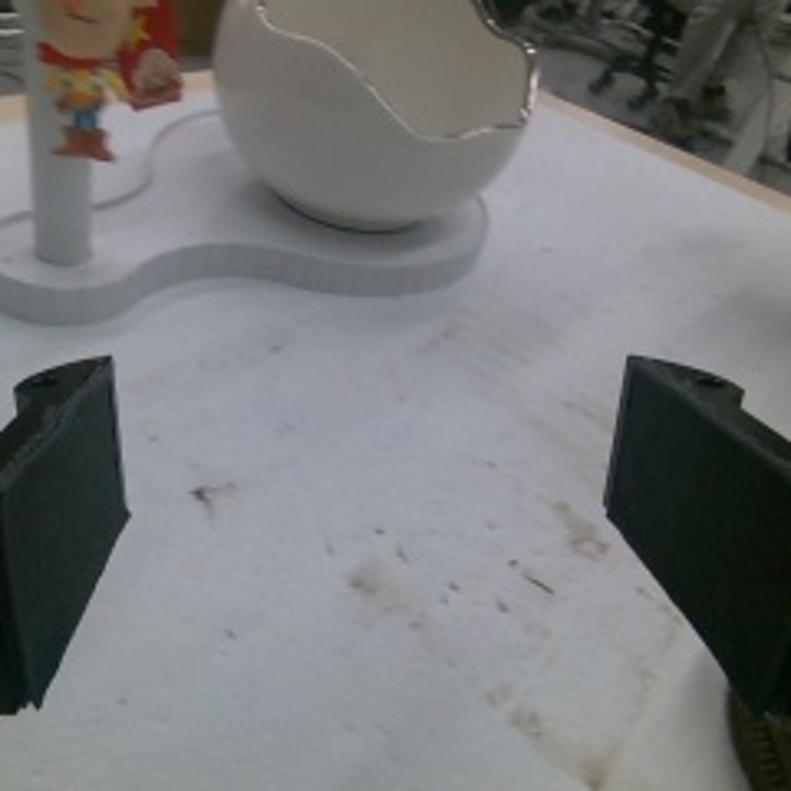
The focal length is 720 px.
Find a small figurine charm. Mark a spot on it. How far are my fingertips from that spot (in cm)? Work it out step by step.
Where the fingertips would meet: at (364, 442), depth ≈ 11.4 cm
Small figurine charm: at (107, 54), depth ≈ 21.3 cm
Ahead = object depth − fingertip depth = 21.3 − 11.4 = 9.9 cm
Right of the fingertips ≈ -6.8 cm
Down from the fingertips ≈ -11.0 cm
Straight-line distance = √(ahead² + right² + down²) = √(9.9² + (-6.8)² + (-11.0)²) = 16.3 cm
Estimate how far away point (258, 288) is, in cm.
29.3
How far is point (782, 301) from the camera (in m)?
0.383
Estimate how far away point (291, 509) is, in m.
0.208
